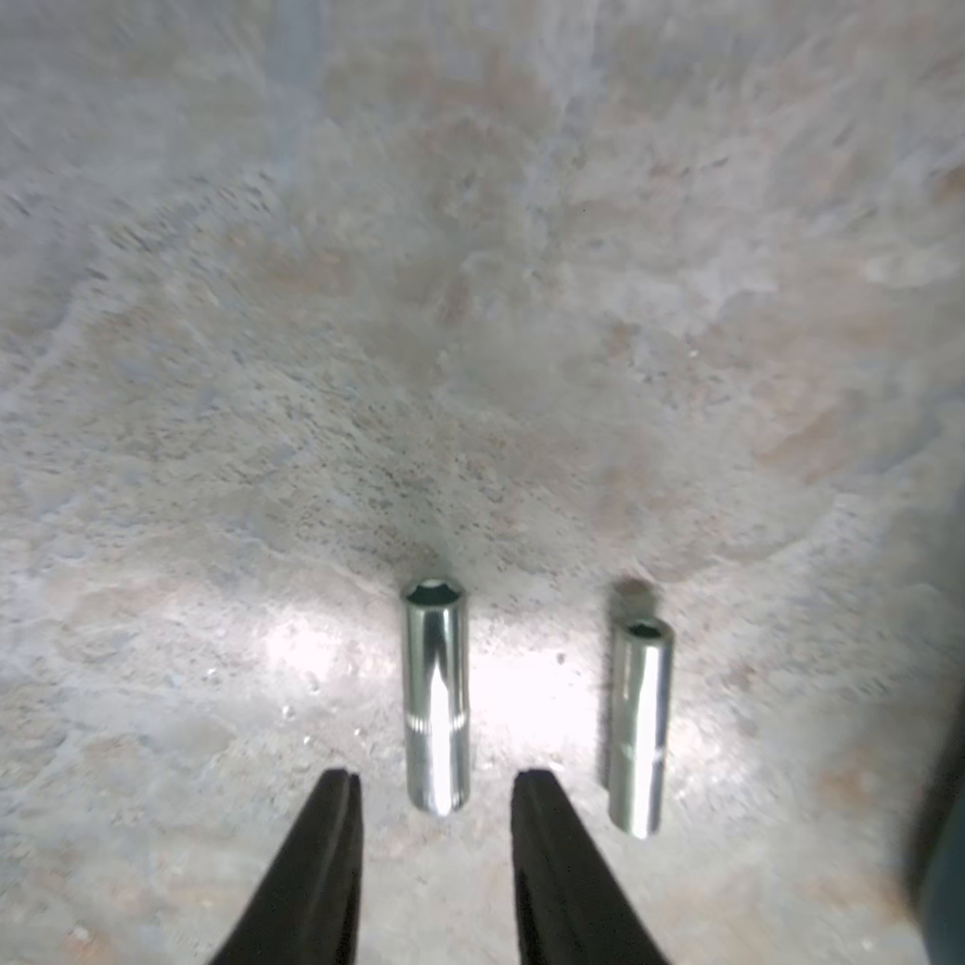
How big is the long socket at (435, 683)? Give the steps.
Actual size ≈ 5.7 cm
Edge pixels: (433, 579), (438, 815)
Size in pixels = √((438 - 433)² + (815 - 579)²) = 236 px
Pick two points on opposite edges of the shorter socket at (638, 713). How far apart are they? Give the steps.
Actual size ≈ 4.8 cm
Edge pixels: (632, 836), (643, 619)
Size in pixels = √((643 - 632)² + (836 - 619)²) = 217 px
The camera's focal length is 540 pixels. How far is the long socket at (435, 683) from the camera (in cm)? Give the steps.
Distance = focal length × actual size / size in pixels = 540 × 5.7 / 236 = 13.0 cm
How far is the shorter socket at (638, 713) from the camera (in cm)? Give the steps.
Distance = focal length × actual size / size in pixels = 540 × 4.8 / 217 = 11.9 cm
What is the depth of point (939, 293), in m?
0.103
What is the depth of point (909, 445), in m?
0.110
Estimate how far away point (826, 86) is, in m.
0.095
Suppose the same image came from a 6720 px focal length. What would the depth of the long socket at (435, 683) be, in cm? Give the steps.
Distance = focal length × actual size / size in pixels = 6720 × 5.7 / 236 = 162.3 cm
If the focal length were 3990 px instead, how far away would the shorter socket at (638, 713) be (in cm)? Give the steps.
Distance = focal length × actual size / size in pixels = 3990 × 4.8 / 217 = 88.3 cm
